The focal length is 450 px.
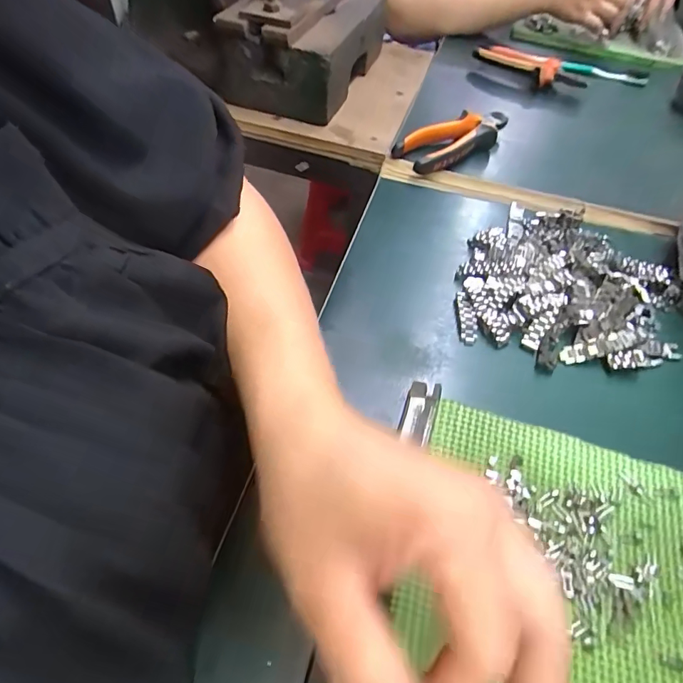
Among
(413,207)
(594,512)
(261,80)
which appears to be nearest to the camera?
(594,512)

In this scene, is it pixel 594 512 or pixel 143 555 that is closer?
pixel 143 555

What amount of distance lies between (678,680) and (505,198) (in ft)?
1.273

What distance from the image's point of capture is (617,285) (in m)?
0.361

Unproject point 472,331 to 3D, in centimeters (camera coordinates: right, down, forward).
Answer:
(10.1, -0.7, 34.5)

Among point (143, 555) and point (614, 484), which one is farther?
point (614, 484)

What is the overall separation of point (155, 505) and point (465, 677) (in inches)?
4.46

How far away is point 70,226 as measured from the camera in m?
0.161

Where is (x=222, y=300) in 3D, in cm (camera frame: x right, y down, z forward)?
(-6.0, -2.1, 22.5)

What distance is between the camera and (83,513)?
0.462ft

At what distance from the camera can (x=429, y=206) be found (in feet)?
1.443

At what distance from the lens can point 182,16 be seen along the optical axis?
55.6 cm

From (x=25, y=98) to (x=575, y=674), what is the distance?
13.52 inches

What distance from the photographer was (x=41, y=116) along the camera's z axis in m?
0.170

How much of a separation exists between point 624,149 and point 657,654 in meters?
0.570

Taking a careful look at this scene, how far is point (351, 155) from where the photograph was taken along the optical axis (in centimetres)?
52.9

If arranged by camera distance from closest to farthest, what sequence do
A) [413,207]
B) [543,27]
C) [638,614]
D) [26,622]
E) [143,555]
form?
[26,622]
[143,555]
[638,614]
[413,207]
[543,27]

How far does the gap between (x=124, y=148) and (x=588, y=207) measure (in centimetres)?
42.6

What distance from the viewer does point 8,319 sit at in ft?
0.454

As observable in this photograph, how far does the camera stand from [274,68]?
520 mm

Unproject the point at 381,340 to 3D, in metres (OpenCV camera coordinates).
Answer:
(0.031, -0.001, 0.343)

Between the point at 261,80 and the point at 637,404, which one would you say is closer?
the point at 637,404

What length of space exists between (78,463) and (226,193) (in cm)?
16.1
